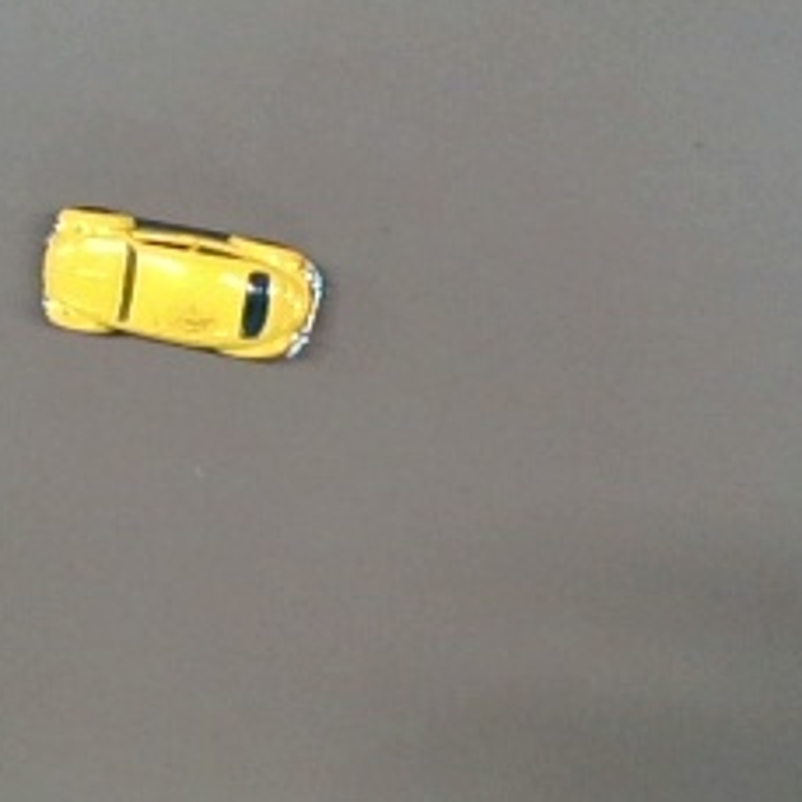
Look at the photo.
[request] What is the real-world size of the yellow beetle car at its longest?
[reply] Approx. 0.107 metres.
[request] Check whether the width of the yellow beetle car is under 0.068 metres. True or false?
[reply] True.
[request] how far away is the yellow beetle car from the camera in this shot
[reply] Approx. 0.517 metres.
